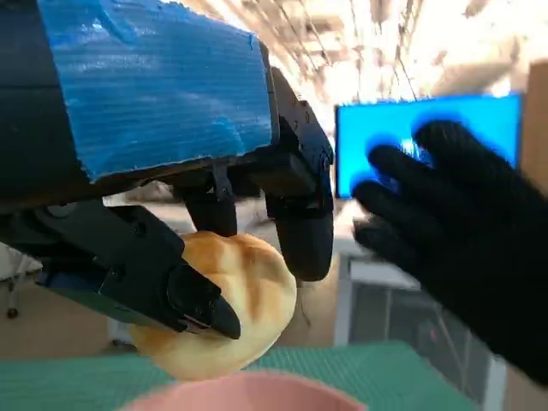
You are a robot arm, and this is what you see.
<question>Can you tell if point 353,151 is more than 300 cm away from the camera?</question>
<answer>nope</answer>
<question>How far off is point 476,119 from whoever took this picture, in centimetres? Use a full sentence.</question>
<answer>Along the camera's viewing axis, point 476,119 is 110.9 cm out.</answer>
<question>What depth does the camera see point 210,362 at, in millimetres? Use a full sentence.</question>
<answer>The z-distance from the camera to point 210,362 is 132 mm.</answer>
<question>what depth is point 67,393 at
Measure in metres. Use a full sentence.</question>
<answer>From where the picture was taken, point 67,393 is about 0.365 m away.</answer>
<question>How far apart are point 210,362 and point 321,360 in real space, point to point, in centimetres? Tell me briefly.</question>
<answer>Straight-line distance, point 210,362 to point 321,360: 36.6 cm.</answer>
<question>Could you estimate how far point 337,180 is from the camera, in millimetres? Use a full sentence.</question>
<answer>From the lens, point 337,180 is about 1252 mm away.</answer>
